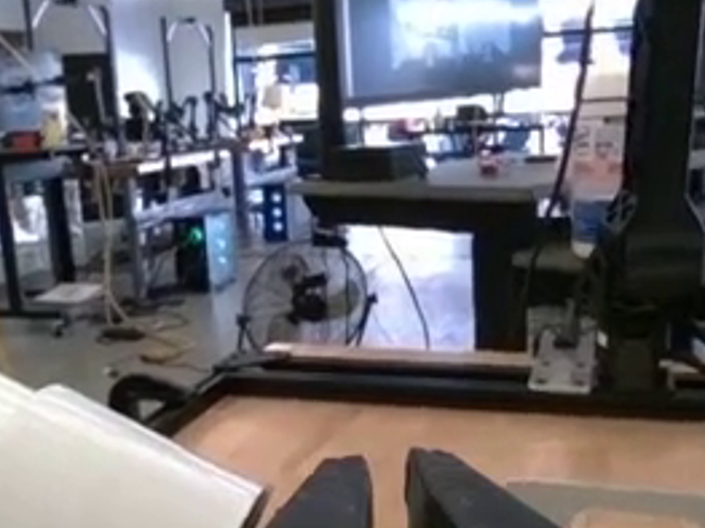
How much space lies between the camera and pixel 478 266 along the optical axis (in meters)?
1.220

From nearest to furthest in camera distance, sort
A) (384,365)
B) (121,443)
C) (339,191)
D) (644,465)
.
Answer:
(121,443) < (644,465) < (384,365) < (339,191)

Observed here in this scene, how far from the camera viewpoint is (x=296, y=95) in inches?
204.08

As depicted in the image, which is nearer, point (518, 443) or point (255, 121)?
point (518, 443)

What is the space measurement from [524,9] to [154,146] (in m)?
3.297

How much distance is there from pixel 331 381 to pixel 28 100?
4.236 metres

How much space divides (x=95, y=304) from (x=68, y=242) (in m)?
0.373

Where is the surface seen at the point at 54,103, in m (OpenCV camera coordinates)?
(-1.627, -0.873, 4.699)

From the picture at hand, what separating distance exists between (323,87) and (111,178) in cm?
355.3

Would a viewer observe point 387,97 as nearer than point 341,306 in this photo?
Yes

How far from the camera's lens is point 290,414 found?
77.2 centimetres

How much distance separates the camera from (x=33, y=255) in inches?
196.13

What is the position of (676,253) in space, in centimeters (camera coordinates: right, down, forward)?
(25.0, -0.7, 69.3)

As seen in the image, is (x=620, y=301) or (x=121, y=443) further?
(x=620, y=301)

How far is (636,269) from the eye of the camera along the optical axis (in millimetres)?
694

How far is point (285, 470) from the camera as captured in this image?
0.644 meters

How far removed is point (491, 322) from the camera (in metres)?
1.220

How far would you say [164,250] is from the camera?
502.9cm

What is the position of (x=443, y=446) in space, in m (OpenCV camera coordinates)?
(0.070, 0.144, 0.680)

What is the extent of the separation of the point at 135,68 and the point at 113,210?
3.793 feet

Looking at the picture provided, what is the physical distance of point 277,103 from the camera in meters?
5.186

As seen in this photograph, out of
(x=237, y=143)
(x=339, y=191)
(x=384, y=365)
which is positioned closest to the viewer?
(x=384, y=365)

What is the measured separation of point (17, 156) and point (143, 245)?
0.886 metres
